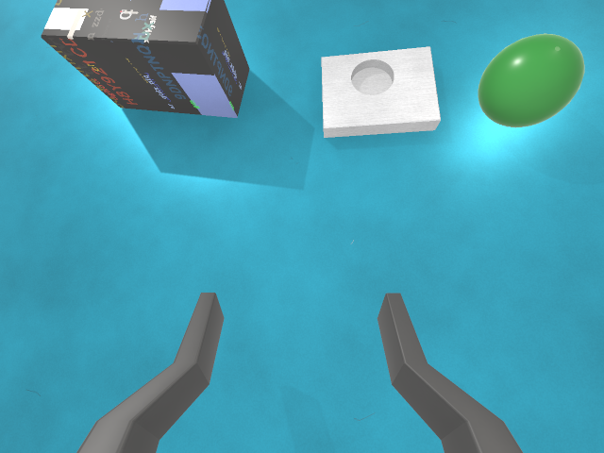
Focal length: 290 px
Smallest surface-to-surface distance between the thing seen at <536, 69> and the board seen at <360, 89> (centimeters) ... 2.0
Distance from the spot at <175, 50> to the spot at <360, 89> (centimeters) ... 10.6
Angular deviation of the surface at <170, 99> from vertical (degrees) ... 0
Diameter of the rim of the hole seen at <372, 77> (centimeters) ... 2.5
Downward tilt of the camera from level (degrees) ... 74
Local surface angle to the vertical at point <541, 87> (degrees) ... 43
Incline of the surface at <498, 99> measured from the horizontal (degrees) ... 79
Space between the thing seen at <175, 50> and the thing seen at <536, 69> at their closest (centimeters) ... 13.9
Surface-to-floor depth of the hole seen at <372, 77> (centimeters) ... 0.6
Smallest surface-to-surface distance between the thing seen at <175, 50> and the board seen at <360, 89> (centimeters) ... 5.0
